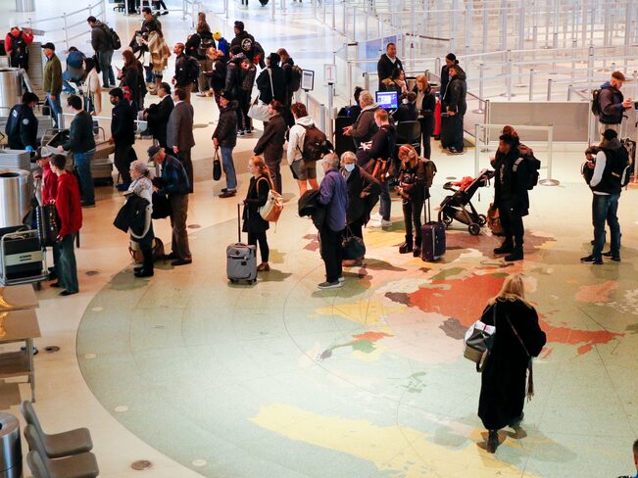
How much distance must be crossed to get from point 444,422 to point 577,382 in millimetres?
1358

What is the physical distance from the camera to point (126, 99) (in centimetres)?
1550

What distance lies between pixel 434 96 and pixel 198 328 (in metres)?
8.33

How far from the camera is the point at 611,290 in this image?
11.3 meters

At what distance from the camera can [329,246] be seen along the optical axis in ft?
37.4

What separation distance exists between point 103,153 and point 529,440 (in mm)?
9585

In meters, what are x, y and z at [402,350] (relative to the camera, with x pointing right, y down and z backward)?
(0.75, 1.00, -9.83)

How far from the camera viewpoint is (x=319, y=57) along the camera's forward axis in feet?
91.1

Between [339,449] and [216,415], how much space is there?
1.13 m

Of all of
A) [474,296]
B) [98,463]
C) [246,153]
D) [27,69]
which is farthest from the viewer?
[27,69]

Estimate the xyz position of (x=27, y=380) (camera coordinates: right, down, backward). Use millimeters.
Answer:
(-2456, 1195, -9321)

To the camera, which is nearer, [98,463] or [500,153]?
[98,463]

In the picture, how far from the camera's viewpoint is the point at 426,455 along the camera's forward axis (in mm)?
7942

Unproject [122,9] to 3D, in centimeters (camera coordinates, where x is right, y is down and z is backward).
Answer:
(-670, -782, -3752)

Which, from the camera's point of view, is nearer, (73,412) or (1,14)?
(73,412)

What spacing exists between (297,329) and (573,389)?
2.73m

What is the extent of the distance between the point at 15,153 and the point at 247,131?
5.94 metres

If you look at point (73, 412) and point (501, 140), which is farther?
point (501, 140)

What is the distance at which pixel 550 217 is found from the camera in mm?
14073

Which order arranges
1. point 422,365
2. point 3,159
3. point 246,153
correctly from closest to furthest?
point 422,365, point 3,159, point 246,153

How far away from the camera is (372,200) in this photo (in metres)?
12.2

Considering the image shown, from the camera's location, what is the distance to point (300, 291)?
11.5 metres

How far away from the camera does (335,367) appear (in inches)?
374
